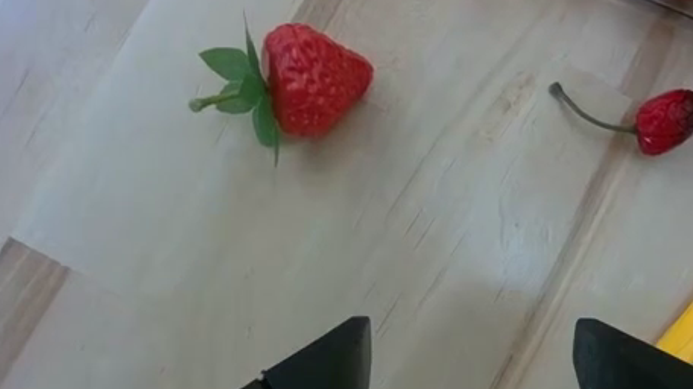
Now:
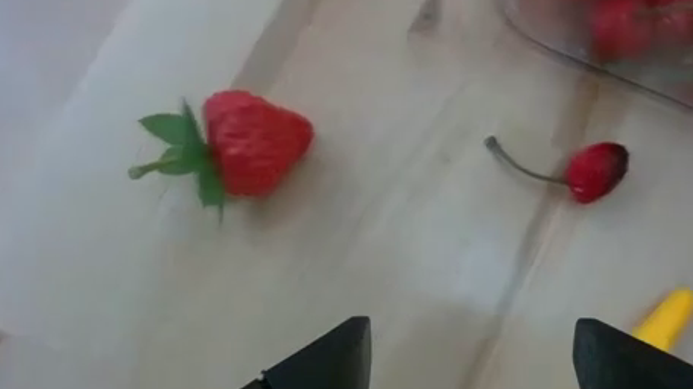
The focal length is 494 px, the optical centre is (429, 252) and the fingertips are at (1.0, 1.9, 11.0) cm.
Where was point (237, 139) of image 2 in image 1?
[297, 73]
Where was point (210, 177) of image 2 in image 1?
[268, 114]
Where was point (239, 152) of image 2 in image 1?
[298, 87]
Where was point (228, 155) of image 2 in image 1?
[287, 91]
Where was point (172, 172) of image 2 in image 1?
[230, 110]
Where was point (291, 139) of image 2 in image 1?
[349, 78]
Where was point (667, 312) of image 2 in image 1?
out of view
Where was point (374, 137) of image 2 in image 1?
[434, 79]
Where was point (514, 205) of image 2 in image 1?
[576, 157]
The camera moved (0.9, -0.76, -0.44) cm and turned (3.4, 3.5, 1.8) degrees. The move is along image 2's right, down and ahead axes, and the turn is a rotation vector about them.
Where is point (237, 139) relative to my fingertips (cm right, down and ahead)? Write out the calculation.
Match in image 1: (297, 73)
Lens distortion: small
Corrected for the turn = (297, 73) rotated by (-3.4, -3.5, -1.8) degrees = (262, 107)
Disparity in y = 107 - 139 = -32 px
Pixels from centre = 107 - 252 = -145 px
Depth = (focal length * move down - pixels from centre * move ahead) / disparity = (494 * (-0.76) - (-145) * (-0.44)) / (-32) = (-375.44 - 63.8) / (-32) = -439.24 / (-32) = 13.7 cm
Right of the camera = (x - centre x) * depth / focal length = (237 - 429) * 13.7 / 494 = -5.3 cm
Down from the camera = (y - centre y) * depth / focal length = (139 - 252) * 13.7 / 494 = -3.1 cm
Offset = (right, down, depth) - fingertips = (-5.3, -3.1, 13.7) - (1.0, 1.9, 11.0) = (-6.3, -5.0, 2.7) cm
Between the fingers? no
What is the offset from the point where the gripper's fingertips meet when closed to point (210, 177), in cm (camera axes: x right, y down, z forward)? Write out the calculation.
Match in image 1: (268, 114)
Lens distortion: small
Corrected for the turn = (268, 114) rotated by (-3.4, -3.5, -1.8) degrees = (233, 148)
Disparity in y = 148 - 177 = -29 px
Pixels from centre = 148 - 252 = -104 px
Depth = (focal length * move down - pixels from centre * move ahead) / disparity = (494 * (-0.76) - (-104) * (-0.44)) / (-29) = (-375.44 - 45.76) / (-29) = -421.2 / (-29) = 14.5 cm
Right of the camera = (x - centre x) * depth / focal length = (210 - 429) * 14.5 / 494 = -6.4 cm
Down from the camera = (y - centre y) * depth / focal length = (177 - 252) * 14.5 / 494 = -2.2 cm
Offset = (right, down, depth) - fingertips = (-6.4, -2.2, 14.5) - (1.0, 1.9, 11.0) = (-7.4, -4.1, 3.5) cm
Between the fingers? no
